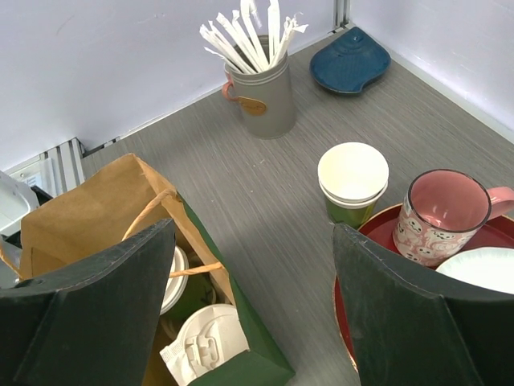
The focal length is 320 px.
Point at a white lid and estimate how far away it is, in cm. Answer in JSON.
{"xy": [352, 169], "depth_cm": 40.3}
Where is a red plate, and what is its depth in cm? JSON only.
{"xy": [496, 233], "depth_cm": 44.3}
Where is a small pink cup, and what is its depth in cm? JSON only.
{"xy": [446, 207], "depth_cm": 37.5}
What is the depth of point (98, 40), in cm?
61.0
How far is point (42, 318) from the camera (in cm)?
5.9
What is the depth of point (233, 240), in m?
0.521
